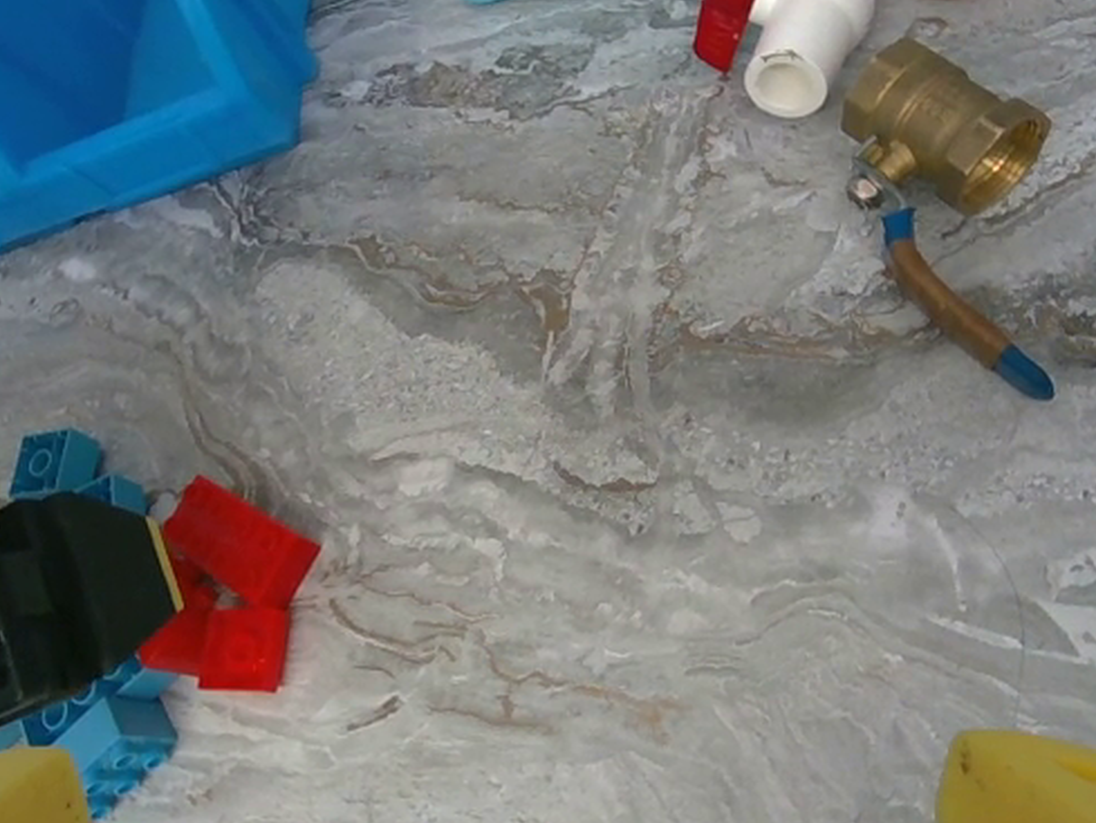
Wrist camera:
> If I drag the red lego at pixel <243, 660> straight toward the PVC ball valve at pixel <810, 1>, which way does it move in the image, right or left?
right
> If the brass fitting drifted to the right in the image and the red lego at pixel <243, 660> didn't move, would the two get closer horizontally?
no
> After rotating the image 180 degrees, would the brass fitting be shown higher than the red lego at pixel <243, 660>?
no
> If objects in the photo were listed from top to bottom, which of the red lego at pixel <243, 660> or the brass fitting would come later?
the red lego
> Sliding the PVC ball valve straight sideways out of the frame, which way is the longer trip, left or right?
left
